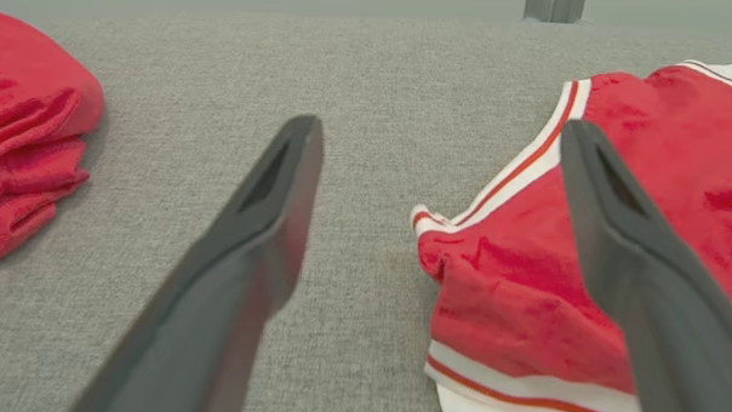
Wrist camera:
How long would a straight line from the surface at (229, 382) to the surface at (349, 275) be? Give it in centimetres. Reply in plain English. 15.8 cm
The surface at (444, 338) or the surface at (251, 97), which one's closer? Reply in plain English. the surface at (444, 338)
How much is the distance from the surface at (348, 249) to the surface at (13, 30)? Give it in centimetres. Reply in plain English. It's about 22.9 cm.
Which of the surface at (349, 275) and the surface at (13, 30) is at the greater distance from the camera? Reply in plain English. The surface at (13, 30), by depth.
Check the photo: how much farther is the surface at (421, 278) than the surface at (229, 382)? Give it in centimetres. Reply in plain English. Around 15.6 cm, I think.
please estimate depth for the surface at (348, 249)
Give it in centimetres. Reply in plain English. Close to 24.3 cm.
In the actual world, the surface at (444, 338) is how far from the surface at (421, 278)? Give it in centimetres. Reply in plain English. The distance is about 4.7 cm.
